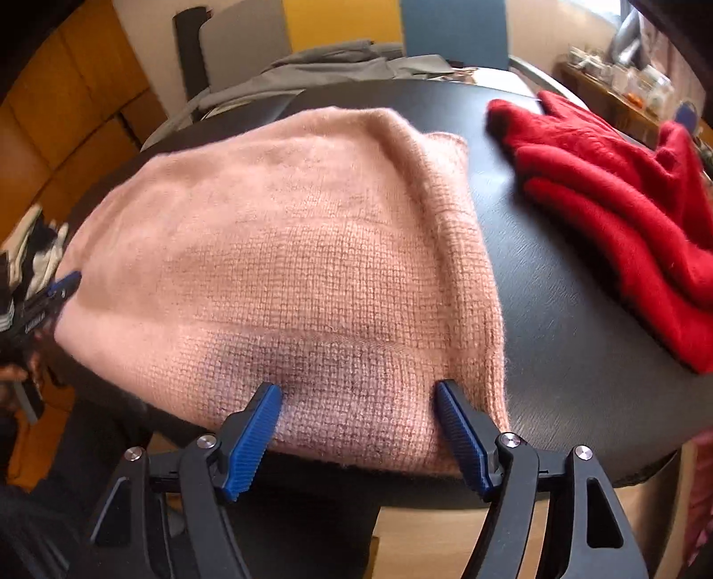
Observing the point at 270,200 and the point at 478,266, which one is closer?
the point at 478,266

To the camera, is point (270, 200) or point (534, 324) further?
point (270, 200)

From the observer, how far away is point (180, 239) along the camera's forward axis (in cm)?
15.6

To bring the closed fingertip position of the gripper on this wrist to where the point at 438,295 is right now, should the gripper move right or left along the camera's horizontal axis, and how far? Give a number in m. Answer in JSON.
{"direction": "right", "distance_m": 0.036}

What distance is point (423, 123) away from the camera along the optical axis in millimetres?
250

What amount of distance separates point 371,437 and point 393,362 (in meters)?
0.032

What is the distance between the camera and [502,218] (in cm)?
17.1

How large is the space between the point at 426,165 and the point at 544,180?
0.104 metres

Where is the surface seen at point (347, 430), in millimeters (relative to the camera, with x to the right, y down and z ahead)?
(-3, 46, 99)

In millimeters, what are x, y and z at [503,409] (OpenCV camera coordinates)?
(61, 41, 97)

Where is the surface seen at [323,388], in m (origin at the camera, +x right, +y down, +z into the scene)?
(-0.013, 0.031, 0.108)

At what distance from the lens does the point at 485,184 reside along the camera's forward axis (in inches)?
7.48

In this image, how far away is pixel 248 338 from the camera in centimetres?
12.0

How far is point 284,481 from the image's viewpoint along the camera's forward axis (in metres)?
0.118

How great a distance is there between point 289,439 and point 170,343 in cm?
8.5

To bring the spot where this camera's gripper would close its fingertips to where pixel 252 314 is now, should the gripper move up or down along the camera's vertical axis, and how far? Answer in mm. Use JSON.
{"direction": "up", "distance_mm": 35}

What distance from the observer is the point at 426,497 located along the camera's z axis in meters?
0.106

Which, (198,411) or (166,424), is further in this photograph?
(166,424)

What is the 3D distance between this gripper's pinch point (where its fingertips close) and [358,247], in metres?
0.068

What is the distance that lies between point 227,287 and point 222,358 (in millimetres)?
39

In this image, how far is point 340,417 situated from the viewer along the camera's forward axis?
0.101 meters

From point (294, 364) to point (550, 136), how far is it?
0.308 m

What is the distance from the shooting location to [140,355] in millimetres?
120

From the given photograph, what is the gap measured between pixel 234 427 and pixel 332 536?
0.082m

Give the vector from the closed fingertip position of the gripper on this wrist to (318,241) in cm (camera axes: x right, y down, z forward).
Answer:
(-2.0, -7.2, 0.6)

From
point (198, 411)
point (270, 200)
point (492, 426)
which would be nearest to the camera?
point (492, 426)

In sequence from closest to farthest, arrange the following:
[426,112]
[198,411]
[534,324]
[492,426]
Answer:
[492,426]
[198,411]
[534,324]
[426,112]
